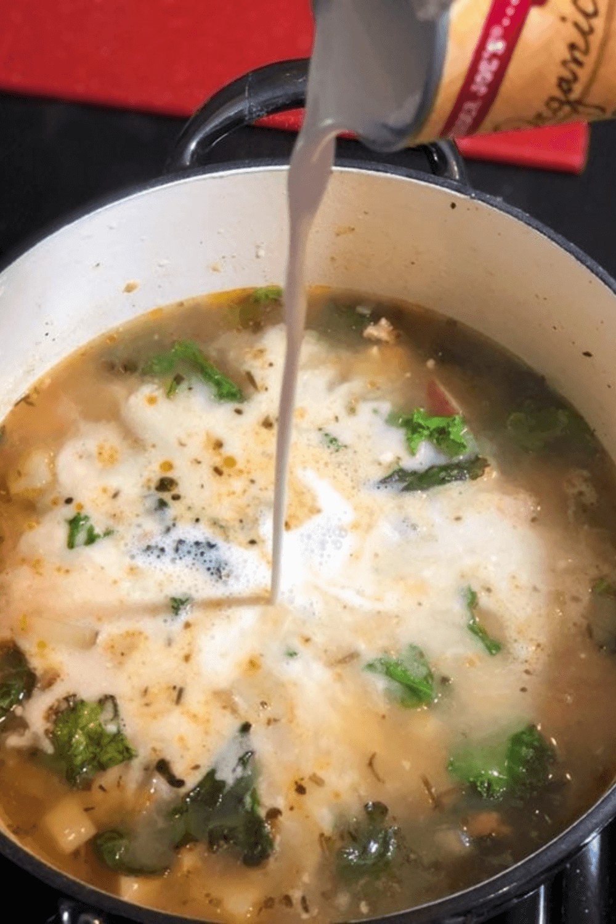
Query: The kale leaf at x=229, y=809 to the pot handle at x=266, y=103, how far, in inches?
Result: About 11.1 in.
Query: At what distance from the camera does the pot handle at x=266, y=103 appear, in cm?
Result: Estimated at 67.6 cm.
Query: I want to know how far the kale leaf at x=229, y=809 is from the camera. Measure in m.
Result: Close to 0.647 m.
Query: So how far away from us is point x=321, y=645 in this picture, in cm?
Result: The depth is 68.7 cm.
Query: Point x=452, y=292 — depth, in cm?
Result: Its depth is about 77.1 cm.
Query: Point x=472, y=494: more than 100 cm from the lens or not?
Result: No.
